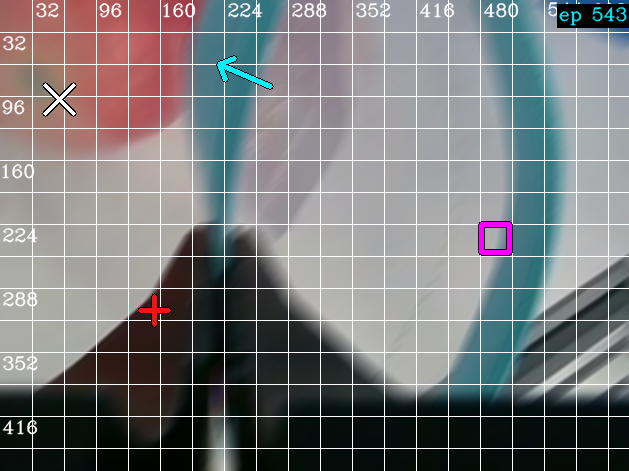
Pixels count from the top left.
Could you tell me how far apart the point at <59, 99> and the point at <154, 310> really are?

~12.4 centimetres

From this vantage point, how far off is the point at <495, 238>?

~43.4 centimetres

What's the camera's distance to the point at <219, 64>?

~12.1 centimetres

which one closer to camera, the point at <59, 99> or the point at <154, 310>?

The point at <154, 310>

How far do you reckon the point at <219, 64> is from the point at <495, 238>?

~33.2 centimetres

